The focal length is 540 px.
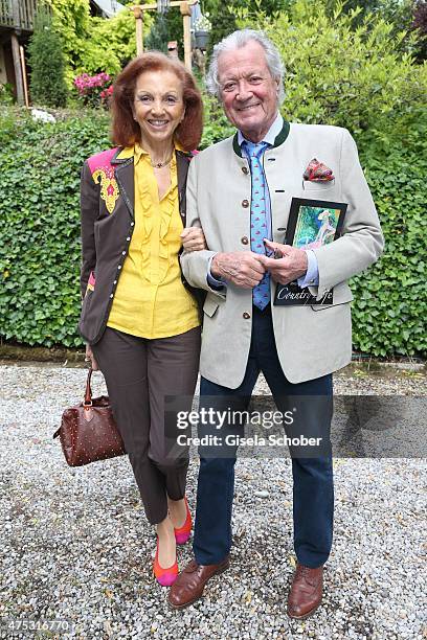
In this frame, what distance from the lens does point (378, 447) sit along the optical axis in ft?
12.0

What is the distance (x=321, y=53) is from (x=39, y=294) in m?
3.39

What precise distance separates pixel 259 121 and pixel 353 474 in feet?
7.46

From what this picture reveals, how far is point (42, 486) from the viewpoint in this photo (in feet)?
10.5

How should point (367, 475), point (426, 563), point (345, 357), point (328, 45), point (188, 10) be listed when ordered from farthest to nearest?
point (188, 10)
point (328, 45)
point (367, 475)
point (426, 563)
point (345, 357)

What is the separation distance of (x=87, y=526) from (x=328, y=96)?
13.0ft

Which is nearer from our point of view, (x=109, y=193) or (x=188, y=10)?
(x=109, y=193)

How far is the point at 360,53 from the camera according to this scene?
4738 mm

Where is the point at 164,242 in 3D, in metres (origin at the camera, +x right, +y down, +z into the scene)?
(-0.19, -0.31, 2.15)

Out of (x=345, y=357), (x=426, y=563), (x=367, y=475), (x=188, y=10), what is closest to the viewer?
(x=345, y=357)

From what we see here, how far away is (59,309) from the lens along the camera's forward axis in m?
5.21

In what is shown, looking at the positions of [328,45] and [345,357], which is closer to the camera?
[345,357]

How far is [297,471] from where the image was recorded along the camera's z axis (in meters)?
2.12

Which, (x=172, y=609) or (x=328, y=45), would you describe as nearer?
(x=172, y=609)

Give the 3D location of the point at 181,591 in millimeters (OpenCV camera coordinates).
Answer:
(-135, 1147, 2273)

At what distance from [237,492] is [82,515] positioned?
86 centimetres

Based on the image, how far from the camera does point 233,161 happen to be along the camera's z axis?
204cm

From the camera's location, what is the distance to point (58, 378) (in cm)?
497

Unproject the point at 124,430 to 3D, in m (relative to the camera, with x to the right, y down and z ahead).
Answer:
(-0.38, 0.47, 2.30)

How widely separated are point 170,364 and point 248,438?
1.85 metres

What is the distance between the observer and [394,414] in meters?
4.16

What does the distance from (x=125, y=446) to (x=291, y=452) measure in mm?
735

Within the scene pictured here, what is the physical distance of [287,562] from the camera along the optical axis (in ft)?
8.21
